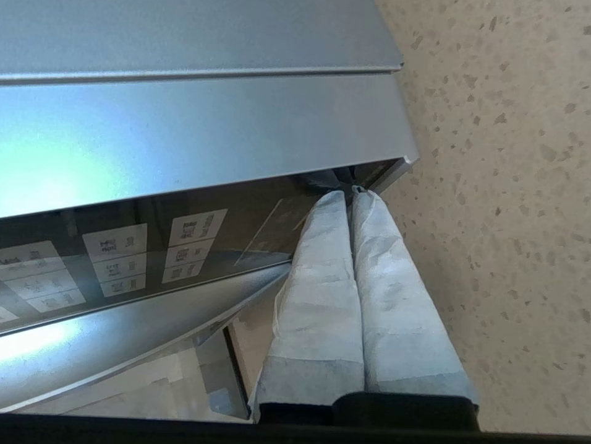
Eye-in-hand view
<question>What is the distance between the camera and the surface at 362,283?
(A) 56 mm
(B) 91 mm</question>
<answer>B</answer>
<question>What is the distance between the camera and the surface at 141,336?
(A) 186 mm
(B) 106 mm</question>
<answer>A</answer>
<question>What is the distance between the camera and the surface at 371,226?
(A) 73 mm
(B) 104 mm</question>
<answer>B</answer>
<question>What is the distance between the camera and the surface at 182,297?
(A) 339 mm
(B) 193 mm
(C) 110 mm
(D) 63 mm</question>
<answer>B</answer>
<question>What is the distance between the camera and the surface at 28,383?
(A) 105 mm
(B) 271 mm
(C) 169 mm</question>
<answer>C</answer>
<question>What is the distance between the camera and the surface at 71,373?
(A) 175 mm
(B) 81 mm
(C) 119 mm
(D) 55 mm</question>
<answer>A</answer>
